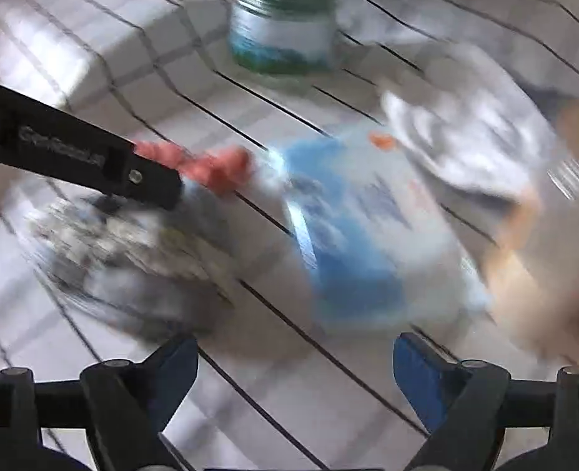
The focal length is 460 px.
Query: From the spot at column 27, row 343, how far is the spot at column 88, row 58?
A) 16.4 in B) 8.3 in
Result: B) 8.3 in
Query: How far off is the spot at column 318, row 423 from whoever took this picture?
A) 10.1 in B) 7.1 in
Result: B) 7.1 in
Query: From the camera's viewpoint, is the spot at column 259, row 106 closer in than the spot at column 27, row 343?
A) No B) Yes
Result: A) No
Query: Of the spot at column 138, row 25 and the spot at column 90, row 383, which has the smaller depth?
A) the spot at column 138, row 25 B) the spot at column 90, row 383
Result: B) the spot at column 90, row 383
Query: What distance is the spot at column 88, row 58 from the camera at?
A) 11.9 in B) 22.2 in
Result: A) 11.9 in
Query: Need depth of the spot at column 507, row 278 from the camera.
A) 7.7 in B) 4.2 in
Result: A) 7.7 in
